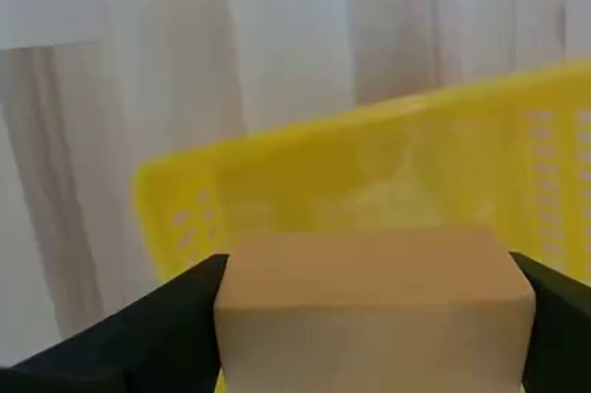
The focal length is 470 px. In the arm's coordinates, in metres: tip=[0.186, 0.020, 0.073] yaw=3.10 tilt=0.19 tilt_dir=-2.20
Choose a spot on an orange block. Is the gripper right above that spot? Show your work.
Orange block: pixel (373, 312)
Going straight down, the gripper lands at: (361, 276)
Offset right in the picture ~ -0.003 m
Offset up in the picture ~ 0.003 m
Picture right, in the arm's axes = (cos(yaw), sin(yaw)) = (cos(3.10), sin(3.10)) = (-0.999, 0.042)
Picture up, in the arm's axes = (-sin(yaw), cos(yaw)) = (-0.042, -0.999)
Move = offset right * picture right + offset up * picture up = -0.003 * (-0.999, 0.042) + 0.003 * (-0.042, -0.999) = (0.003, -0.003) m
New position = tip + move = (0.186, 0.020) + (0.003, -0.003) = (0.189, 0.017) m
Length of the move = sqrt(0.003**2 + (-0.003)**2) = 0.004 m
Lined up (within 0.02 m)? 0.004 < 0.02, so yes
